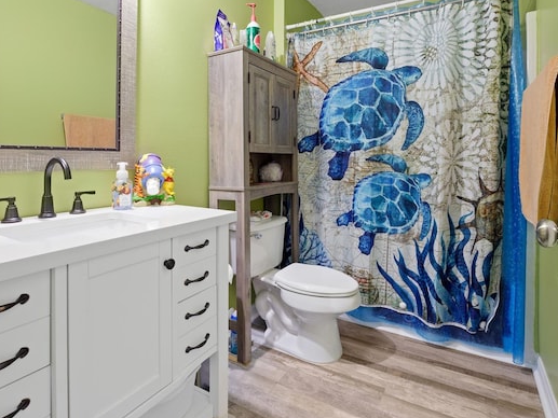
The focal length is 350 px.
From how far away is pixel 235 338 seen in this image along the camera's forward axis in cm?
196

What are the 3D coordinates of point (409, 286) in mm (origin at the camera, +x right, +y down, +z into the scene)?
(811, 480, 2180)

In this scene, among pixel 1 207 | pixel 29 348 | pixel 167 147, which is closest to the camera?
pixel 29 348

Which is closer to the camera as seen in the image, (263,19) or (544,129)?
(544,129)

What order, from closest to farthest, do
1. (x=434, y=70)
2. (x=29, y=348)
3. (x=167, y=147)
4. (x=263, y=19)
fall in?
1. (x=29, y=348)
2. (x=167, y=147)
3. (x=434, y=70)
4. (x=263, y=19)

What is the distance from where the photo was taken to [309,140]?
2401mm

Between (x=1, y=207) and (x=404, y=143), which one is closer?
(x=1, y=207)

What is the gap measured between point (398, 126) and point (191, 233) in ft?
5.04

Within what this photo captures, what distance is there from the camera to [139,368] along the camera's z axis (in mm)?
971

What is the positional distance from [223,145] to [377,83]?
3.42ft

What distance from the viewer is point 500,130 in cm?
192

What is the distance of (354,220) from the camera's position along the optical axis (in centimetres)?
230

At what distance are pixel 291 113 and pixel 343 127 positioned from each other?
0.36 m

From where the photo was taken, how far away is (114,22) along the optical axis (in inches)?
54.3

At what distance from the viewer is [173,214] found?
1.27 m

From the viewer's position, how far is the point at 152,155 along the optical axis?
1.51m

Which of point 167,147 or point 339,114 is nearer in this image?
point 167,147

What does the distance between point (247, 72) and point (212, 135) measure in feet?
1.25

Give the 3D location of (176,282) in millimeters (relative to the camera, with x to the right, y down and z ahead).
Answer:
(-323, 232, 1084)

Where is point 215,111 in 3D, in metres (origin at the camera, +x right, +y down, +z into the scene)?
(-0.35, -0.53, 1.89)

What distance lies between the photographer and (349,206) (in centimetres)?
231

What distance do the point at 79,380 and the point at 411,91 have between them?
2107mm

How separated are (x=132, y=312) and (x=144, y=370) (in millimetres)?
184
